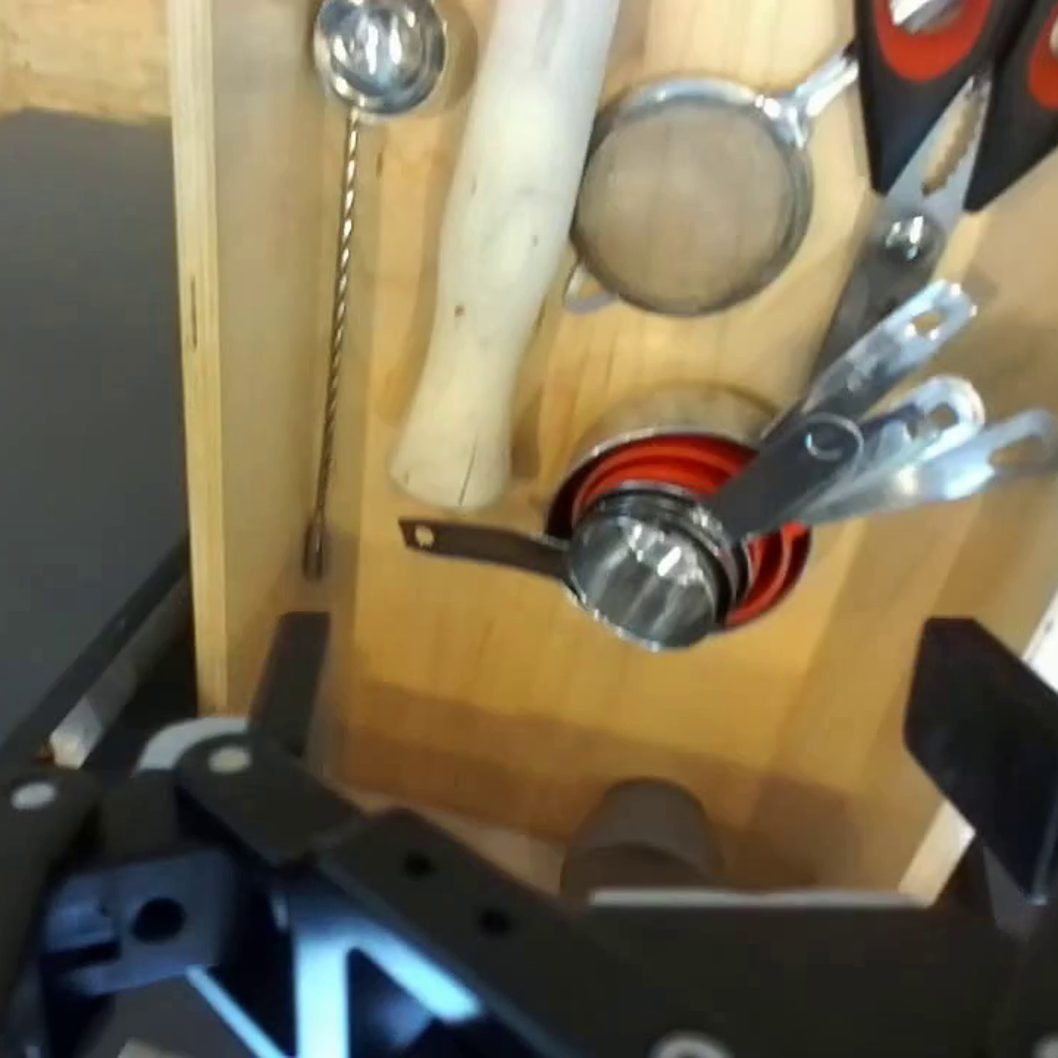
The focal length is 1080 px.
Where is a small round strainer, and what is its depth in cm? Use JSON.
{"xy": [691, 199], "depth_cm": 34.0}
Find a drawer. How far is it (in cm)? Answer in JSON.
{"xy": [197, 369], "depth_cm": 33.0}
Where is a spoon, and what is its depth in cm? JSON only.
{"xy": [344, 249], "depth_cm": 39.0}
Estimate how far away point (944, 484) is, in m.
0.326
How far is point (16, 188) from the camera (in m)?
0.864
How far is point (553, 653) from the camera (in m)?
0.468
